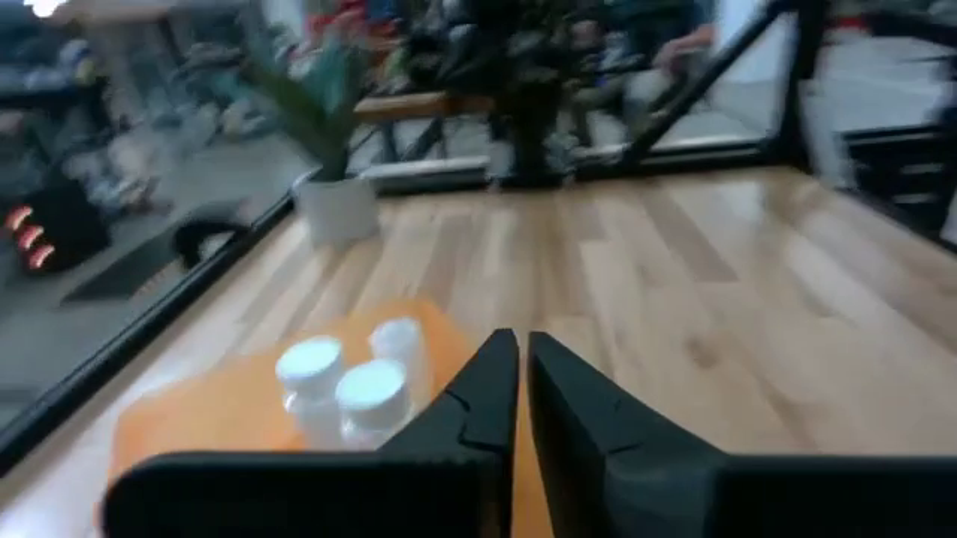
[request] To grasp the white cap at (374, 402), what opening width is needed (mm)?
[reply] 31 millimetres
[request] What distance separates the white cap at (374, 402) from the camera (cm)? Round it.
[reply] 22 centimetres
